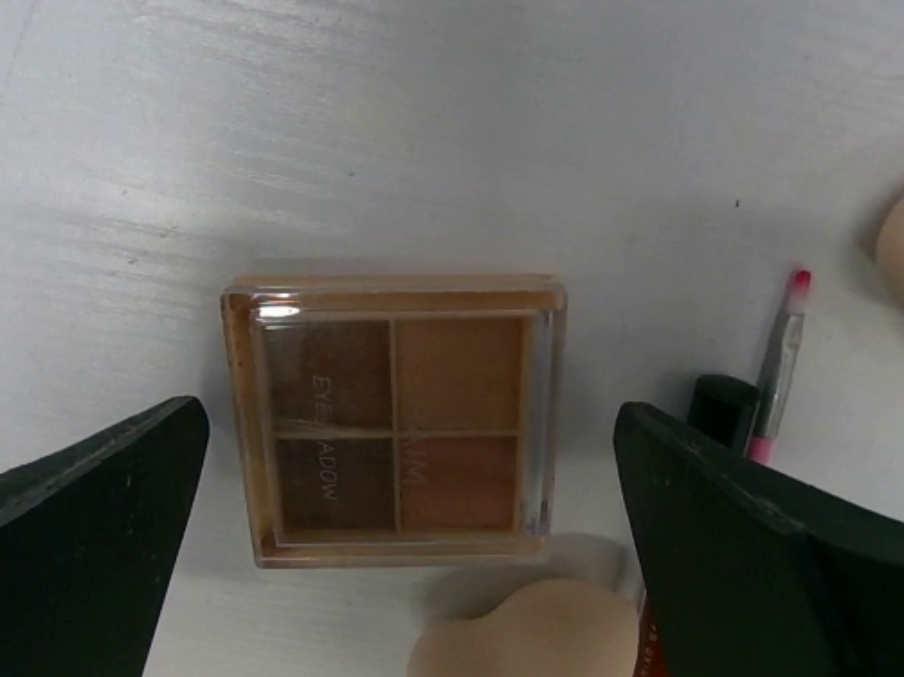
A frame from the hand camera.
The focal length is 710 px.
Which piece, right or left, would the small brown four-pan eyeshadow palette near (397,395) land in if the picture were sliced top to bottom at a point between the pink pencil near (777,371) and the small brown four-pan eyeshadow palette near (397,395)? Left
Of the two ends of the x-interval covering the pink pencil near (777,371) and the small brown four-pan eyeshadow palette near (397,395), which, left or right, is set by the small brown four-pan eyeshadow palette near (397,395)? Left
